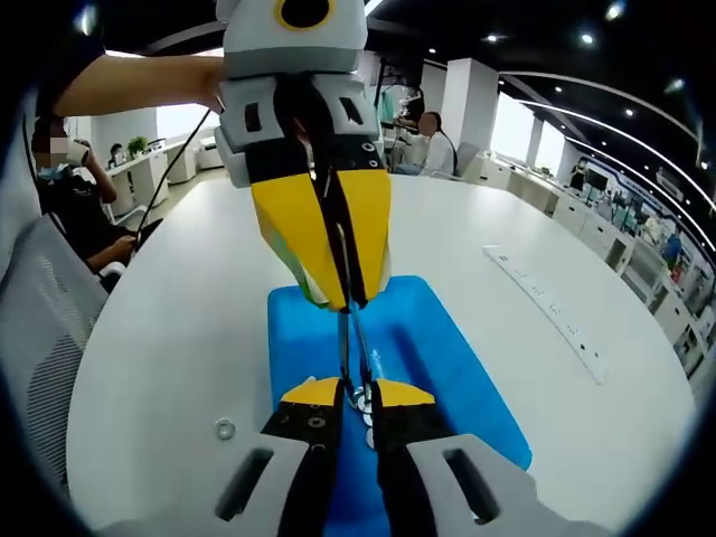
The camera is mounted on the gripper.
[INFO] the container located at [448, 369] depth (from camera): 15.1cm
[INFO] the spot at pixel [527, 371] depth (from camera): 17.6cm
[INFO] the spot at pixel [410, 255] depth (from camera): 31.9cm
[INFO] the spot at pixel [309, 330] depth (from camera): 18.3cm
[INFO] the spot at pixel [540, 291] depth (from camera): 28.6cm
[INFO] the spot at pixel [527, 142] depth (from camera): 386.6cm
